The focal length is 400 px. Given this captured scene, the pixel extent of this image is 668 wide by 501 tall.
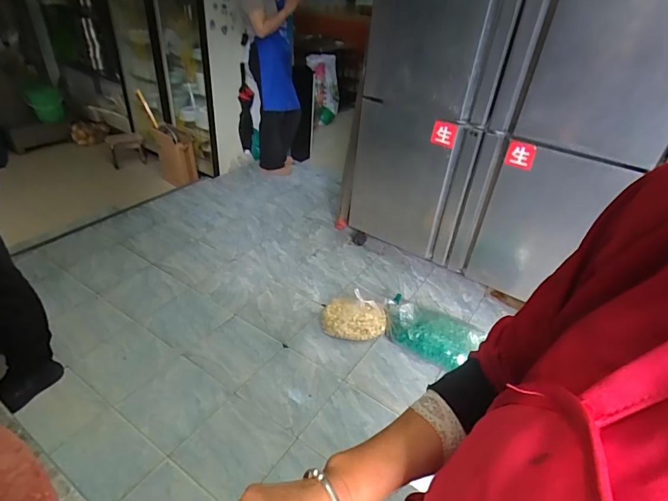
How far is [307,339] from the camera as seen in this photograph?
5.712 ft

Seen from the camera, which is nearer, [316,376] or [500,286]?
[316,376]

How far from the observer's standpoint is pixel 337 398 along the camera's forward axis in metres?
1.522

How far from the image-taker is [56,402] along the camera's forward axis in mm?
1352

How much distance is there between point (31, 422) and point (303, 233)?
1.473 metres

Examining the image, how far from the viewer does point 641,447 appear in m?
0.155

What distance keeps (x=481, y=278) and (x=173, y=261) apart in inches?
60.83

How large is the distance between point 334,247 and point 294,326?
609mm

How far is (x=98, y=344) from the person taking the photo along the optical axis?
1623mm

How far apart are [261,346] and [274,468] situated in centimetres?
48.2

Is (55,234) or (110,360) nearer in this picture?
(110,360)

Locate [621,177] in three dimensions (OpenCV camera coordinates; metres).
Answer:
(1.056, -0.269, 1.488)

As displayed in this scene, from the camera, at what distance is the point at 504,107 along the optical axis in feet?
5.379

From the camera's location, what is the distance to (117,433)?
1328 millimetres

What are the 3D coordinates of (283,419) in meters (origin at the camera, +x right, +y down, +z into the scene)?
(-0.178, 0.600, 1.436)

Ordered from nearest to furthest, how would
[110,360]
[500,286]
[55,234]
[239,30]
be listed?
[110,360] < [500,286] < [55,234] < [239,30]

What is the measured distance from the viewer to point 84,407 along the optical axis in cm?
137.5

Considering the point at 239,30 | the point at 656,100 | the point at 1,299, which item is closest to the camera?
the point at 1,299

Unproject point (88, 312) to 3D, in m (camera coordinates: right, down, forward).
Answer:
(-1.051, 0.266, 1.733)

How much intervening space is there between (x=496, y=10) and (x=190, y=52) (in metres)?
1.867

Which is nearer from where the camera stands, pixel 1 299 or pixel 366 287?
pixel 1 299

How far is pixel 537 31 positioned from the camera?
146.5 centimetres

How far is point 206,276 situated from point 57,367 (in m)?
0.702
